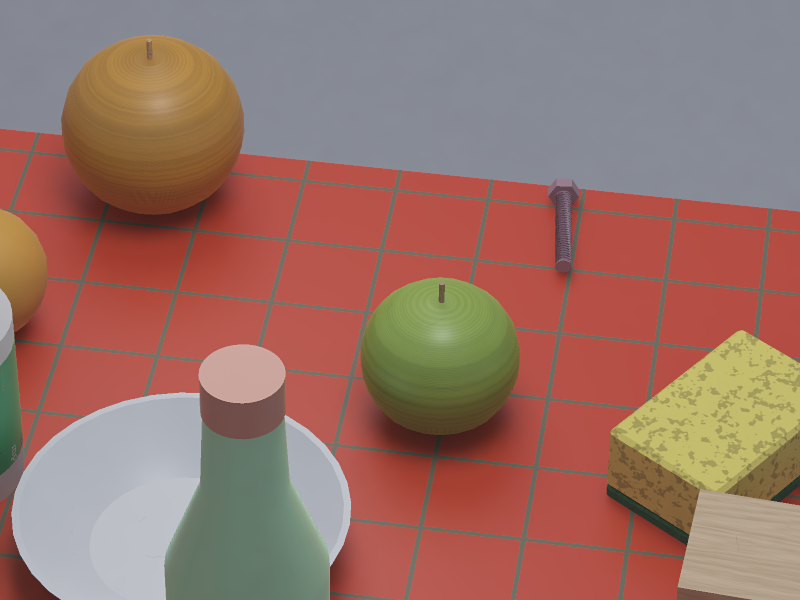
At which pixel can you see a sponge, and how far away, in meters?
[711, 436], 1.463 meters

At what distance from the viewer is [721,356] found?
1.500 metres

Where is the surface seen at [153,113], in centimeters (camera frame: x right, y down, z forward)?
(-11.1, -8.4, 157.3)

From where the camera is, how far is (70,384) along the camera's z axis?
153.9 centimetres

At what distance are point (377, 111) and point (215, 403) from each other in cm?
195.2

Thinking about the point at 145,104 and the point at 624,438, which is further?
the point at 145,104

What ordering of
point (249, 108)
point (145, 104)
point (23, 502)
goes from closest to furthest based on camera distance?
point (23, 502) < point (145, 104) < point (249, 108)

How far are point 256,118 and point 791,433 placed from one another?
1.703 metres

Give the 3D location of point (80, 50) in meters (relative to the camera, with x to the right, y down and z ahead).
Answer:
(-0.293, -0.229, 3.201)

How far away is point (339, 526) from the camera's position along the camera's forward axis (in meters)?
1.442

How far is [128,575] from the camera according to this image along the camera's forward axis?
1447 millimetres

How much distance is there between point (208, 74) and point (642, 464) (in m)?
0.287

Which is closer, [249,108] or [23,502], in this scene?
[23,502]

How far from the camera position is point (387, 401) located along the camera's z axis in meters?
1.491

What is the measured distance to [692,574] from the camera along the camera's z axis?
1.378 meters

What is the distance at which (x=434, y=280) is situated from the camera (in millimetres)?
1503

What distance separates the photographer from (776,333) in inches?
61.79

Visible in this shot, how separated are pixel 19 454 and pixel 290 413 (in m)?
0.122
